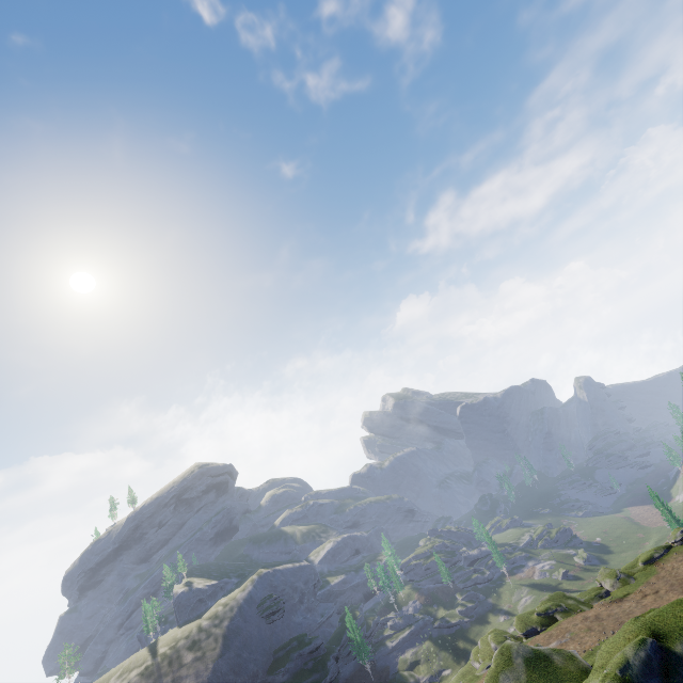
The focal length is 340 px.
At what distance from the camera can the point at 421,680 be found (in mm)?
78062

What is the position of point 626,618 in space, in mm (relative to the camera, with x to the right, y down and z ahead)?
(34927, 33882, 41781)

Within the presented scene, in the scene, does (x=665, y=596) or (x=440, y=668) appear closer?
(x=665, y=596)

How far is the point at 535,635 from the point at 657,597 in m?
16.6

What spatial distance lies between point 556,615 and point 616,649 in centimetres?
2564

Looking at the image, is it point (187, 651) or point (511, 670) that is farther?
point (187, 651)

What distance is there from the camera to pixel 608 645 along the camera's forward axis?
27.4 m

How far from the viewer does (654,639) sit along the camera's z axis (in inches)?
999

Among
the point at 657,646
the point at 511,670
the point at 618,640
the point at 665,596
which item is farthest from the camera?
the point at 665,596

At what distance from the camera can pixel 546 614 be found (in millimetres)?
47406

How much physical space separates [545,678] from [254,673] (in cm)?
7807

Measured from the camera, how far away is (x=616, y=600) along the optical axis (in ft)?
154

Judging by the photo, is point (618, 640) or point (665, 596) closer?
point (618, 640)

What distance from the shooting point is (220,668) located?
7638 centimetres

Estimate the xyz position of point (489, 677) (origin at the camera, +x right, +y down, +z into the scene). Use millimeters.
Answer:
(13147, 29853, 30375)

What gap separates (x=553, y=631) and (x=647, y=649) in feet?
81.5

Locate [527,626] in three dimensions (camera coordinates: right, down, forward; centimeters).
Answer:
(2558, 3921, 4691)

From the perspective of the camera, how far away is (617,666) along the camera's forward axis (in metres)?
25.1

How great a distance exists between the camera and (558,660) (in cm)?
2992

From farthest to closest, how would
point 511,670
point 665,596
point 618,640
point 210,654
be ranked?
point 210,654 > point 665,596 > point 511,670 > point 618,640

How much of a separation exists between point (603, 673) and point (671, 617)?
266 inches

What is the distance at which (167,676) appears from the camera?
2955 inches

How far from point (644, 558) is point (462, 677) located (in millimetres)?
36636
